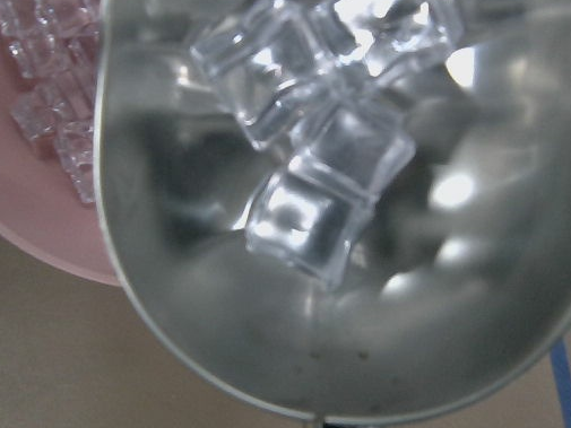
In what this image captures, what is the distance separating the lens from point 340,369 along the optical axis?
0.344ft

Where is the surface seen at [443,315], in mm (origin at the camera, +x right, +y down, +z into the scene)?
(33, 21, 110)

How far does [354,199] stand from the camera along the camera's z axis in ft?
0.389

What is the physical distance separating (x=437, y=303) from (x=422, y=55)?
60 mm

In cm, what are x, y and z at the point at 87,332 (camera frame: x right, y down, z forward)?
(-11.1, 6.7, 29.8)

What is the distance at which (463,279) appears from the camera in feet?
0.371

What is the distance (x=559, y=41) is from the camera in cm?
12.9

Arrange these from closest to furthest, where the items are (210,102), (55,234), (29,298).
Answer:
(210,102) < (55,234) < (29,298)

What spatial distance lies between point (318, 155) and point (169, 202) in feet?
0.118

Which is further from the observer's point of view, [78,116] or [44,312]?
[44,312]

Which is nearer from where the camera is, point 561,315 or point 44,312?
point 561,315

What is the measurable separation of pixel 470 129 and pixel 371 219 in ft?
0.105

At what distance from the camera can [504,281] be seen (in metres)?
0.110

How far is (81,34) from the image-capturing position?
0.224 m

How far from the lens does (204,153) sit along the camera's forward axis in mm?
122

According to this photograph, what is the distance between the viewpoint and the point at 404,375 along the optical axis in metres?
0.104

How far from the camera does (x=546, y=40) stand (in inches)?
5.07

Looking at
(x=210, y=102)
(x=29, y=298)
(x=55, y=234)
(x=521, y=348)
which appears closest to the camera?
(x=521, y=348)

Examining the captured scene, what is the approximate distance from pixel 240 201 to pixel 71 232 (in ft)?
0.426

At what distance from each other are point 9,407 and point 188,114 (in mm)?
261

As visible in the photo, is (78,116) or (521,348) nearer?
(521,348)

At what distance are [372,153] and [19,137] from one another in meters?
0.173

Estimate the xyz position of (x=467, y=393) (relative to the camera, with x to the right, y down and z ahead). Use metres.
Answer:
(0.036, 0.035, 0.103)
